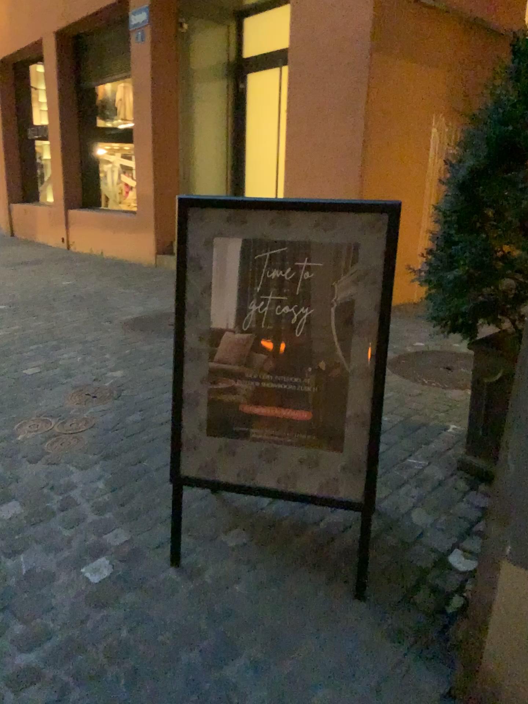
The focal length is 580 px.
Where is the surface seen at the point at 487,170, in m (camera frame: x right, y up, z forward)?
(0.79, 0.61, 2.06)

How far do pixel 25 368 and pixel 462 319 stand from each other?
2588 mm

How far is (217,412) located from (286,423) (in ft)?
0.71

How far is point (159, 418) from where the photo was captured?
111 inches

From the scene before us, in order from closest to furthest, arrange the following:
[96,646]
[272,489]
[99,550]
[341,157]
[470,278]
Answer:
[96,646] < [272,489] < [99,550] < [470,278] < [341,157]

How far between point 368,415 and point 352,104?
3.70 metres

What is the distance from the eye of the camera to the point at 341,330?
1650 millimetres

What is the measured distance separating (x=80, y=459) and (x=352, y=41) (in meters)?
3.81

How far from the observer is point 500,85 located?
6.80ft

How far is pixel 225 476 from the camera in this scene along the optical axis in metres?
1.79

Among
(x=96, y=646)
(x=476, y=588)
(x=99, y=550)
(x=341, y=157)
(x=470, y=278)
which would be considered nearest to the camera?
(x=476, y=588)

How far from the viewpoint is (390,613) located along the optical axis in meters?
1.66

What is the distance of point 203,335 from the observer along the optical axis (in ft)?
5.74

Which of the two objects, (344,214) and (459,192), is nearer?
(344,214)

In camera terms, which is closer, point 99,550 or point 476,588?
point 476,588

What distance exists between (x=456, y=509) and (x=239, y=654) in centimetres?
102

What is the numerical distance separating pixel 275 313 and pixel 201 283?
24 centimetres

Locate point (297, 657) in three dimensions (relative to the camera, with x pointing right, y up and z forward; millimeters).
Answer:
(89, -813, 1511)

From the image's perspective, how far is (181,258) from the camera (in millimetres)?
1743

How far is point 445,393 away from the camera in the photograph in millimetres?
3225

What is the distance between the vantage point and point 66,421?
283 centimetres

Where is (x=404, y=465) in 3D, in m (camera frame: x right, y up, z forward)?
(0.59, -0.51, 2.44)

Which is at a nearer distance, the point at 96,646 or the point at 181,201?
the point at 96,646
